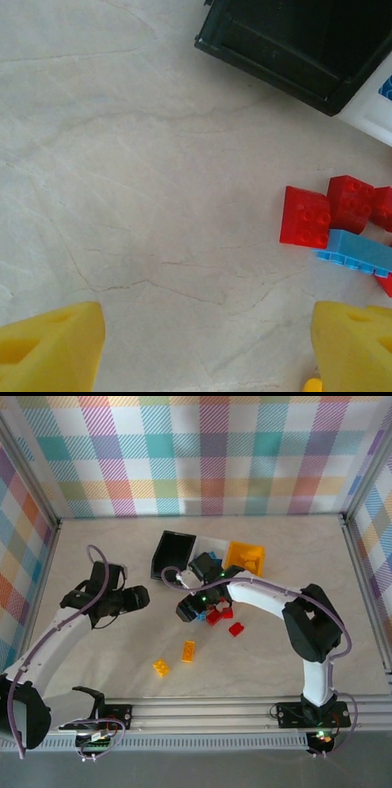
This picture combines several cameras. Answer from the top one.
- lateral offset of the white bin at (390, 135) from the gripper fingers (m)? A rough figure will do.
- right 0.15 m
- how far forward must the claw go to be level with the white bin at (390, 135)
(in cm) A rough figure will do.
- approximately 18 cm
